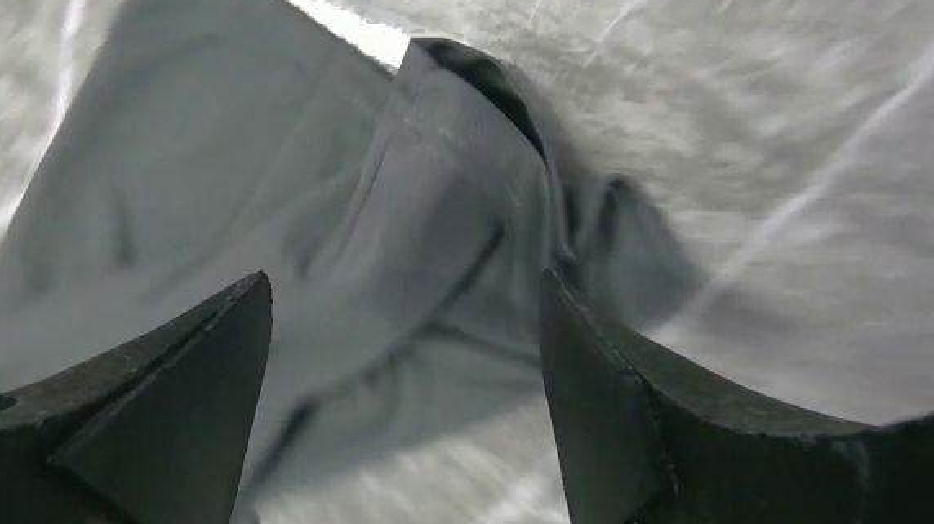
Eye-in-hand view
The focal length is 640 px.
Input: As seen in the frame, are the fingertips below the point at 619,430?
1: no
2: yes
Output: 1
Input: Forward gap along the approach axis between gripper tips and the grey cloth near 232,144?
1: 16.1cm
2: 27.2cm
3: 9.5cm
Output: 3
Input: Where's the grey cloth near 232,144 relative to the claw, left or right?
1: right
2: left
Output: 2
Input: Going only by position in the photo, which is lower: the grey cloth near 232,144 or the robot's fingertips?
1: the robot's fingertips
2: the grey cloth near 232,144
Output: 1
